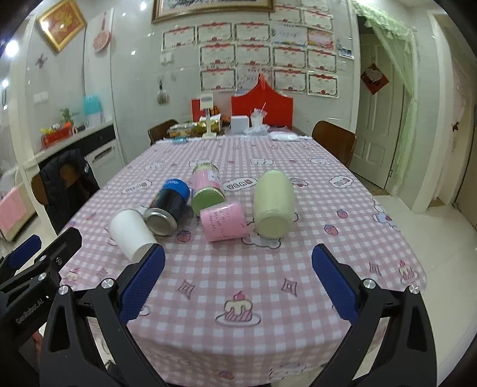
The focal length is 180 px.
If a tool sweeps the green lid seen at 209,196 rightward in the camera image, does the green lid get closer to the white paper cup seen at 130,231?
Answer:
no
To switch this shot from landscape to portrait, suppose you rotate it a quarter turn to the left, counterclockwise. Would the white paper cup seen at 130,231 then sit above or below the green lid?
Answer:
below
